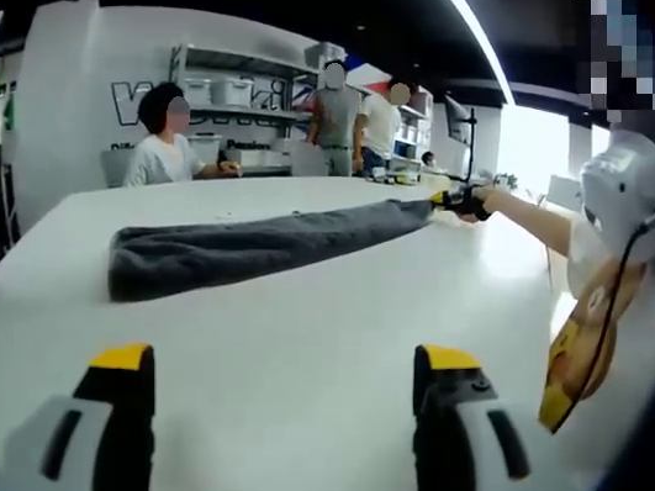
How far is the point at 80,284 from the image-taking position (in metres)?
0.203

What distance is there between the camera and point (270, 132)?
2742 mm

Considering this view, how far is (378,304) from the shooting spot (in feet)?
0.903

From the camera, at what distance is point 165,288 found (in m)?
0.235

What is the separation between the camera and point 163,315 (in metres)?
0.203

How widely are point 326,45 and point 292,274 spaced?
11.633 feet

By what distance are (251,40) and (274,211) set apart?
2953 mm

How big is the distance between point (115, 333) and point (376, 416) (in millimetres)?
218

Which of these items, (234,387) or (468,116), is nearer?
(234,387)

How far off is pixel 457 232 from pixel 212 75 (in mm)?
2723

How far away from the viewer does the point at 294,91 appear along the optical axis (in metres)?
2.882

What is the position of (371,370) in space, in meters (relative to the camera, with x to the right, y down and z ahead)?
(0.036, 0.097, 0.183)

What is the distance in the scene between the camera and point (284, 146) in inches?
110.45

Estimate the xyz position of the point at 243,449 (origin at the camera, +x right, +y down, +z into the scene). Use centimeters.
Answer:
(-4.3, 11.6, 10.7)

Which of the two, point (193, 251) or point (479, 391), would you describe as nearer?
point (479, 391)

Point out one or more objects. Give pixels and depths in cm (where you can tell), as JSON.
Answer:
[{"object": "seated person", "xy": [164, 144]}, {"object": "white table", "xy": [278, 367], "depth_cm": 17.7}, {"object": "dark grey towel", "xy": [259, 249], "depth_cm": 32.6}]

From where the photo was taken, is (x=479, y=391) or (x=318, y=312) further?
(x=318, y=312)

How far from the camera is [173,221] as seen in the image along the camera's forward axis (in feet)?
1.518
